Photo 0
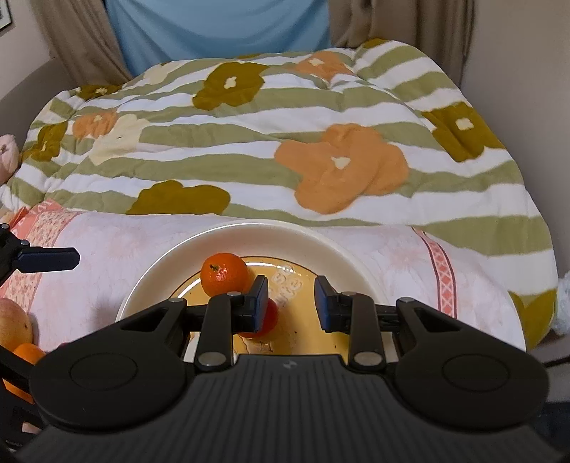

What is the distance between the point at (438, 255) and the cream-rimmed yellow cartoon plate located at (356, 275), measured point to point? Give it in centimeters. That's roughly 9.6 cm.
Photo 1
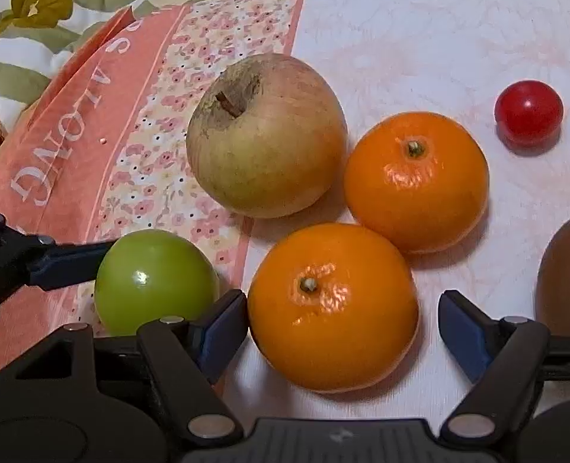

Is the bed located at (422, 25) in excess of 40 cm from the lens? no
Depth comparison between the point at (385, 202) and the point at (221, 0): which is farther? I think the point at (221, 0).
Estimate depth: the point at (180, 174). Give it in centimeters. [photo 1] I'd estimate 25.4 cm.
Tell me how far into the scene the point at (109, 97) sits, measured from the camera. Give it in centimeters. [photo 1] Estimated at 31.0 cm.
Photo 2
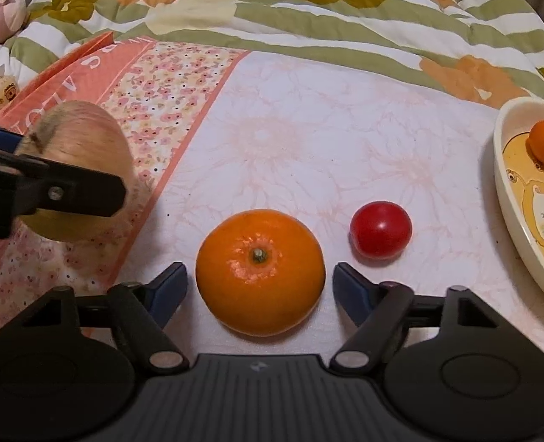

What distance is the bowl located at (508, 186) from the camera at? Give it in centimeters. The bowl located at (508, 186) sits about 15.1 cm away.
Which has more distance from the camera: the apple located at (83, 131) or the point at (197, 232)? Farther: the point at (197, 232)
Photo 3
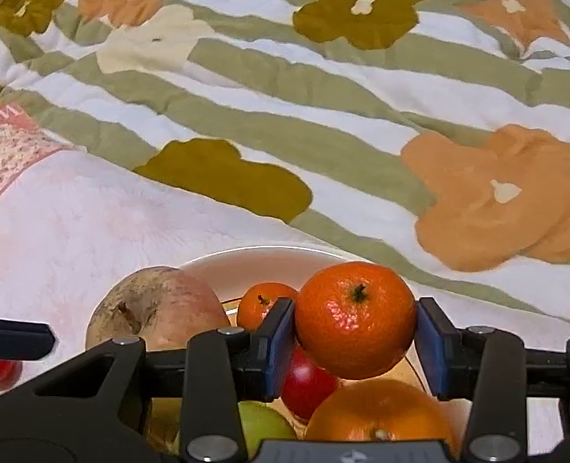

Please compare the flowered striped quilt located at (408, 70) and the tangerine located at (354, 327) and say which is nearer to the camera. Looks like the tangerine.
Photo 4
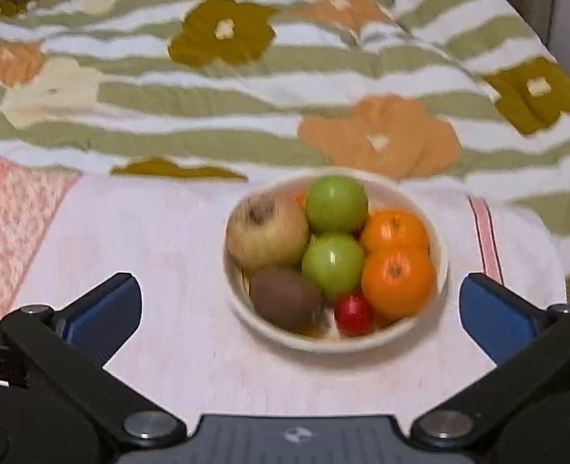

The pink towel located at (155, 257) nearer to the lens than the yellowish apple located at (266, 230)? no
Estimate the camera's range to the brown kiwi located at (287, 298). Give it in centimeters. Approximately 39.5 cm.
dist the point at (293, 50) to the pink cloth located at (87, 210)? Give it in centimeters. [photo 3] That's roughly 55.8 cm.
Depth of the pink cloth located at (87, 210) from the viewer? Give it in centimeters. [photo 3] Somewhere near 35.1 cm.
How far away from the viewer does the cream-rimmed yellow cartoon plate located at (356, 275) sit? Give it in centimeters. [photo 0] It's roughly 17.5 cm from the lens.
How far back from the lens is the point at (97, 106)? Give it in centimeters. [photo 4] Depth: 96.9 cm.
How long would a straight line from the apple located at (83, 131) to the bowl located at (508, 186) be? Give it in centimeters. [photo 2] Around 23.2 cm.
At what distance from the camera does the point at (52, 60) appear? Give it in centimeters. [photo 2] It's roughly 60.9 cm from the lens.
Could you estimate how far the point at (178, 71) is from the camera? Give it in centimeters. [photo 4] Close to 103.0 cm.
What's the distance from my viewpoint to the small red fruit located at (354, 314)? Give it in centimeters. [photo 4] Close to 40.1 cm.
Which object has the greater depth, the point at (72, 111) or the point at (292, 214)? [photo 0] the point at (72, 111)
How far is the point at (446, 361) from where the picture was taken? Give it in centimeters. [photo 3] Looks like 10.2 cm.
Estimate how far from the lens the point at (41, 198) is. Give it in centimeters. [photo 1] Its depth is about 25.2 cm.
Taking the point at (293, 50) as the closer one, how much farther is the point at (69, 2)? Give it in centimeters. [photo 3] 18.9 cm more distance.
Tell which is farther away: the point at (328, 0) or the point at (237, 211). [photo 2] the point at (328, 0)
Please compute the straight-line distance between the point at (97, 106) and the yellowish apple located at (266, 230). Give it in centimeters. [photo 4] Looks like 71.1 cm.
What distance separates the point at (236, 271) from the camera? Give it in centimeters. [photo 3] About 27.0 cm from the camera.
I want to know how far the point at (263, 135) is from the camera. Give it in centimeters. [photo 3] It's roughly 67.3 cm from the lens.
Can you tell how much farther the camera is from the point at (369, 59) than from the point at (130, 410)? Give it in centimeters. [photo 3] The point at (369, 59) is farther by 66.1 cm.
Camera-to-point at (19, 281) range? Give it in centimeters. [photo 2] About 16.4 cm.
